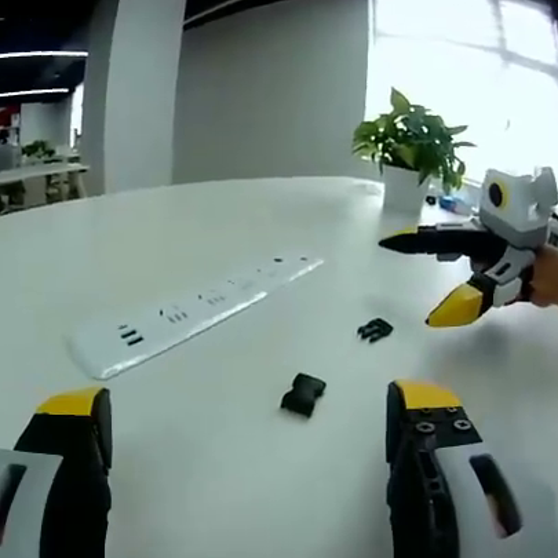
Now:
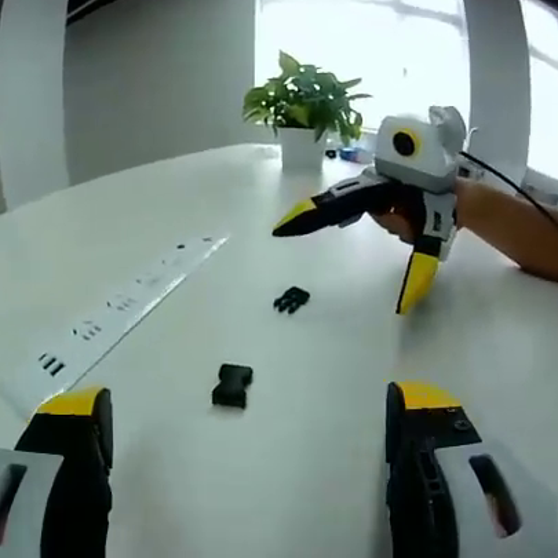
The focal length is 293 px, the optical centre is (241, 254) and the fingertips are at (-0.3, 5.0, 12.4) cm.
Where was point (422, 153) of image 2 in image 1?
[509, 205]
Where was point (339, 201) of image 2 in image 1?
[440, 235]
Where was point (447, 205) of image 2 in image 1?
[522, 260]
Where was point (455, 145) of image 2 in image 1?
[545, 204]
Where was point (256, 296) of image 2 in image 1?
[341, 321]
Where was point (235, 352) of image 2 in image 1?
[312, 365]
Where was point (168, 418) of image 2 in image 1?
[233, 411]
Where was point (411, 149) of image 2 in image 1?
[499, 200]
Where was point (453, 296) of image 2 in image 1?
[520, 355]
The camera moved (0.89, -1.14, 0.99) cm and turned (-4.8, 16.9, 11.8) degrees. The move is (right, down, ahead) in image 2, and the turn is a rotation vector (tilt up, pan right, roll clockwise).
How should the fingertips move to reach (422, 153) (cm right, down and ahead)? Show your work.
Match in image 1: (509, 205)
Lens distortion: too large to triangulate
Depth by eye ≈ 20.9 cm
Right of the camera ≈ 15.7 cm
Down from the camera ≈ -8.8 cm
Offset = (right, down, depth) − fingertips = (15.7, -8.8, 20.9) − (-0.3, 5.0, 12.4) = (16.0, -13.8, 8.5) cm
Between the fingers? no
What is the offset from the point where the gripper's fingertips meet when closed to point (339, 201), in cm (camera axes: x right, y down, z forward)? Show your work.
Match in image 1: (440, 235)
Lens distortion: too large to triangulate
Depth by eye ≈ 26.4 cm
Right of the camera ≈ 9.3 cm
Down from the camera ≈ -5.0 cm
Offset = (right, down, depth) − fingertips = (9.3, -5.0, 26.4) − (-0.3, 5.0, 12.4) = (9.6, -10.0, 14.0) cm
Between the fingers? no
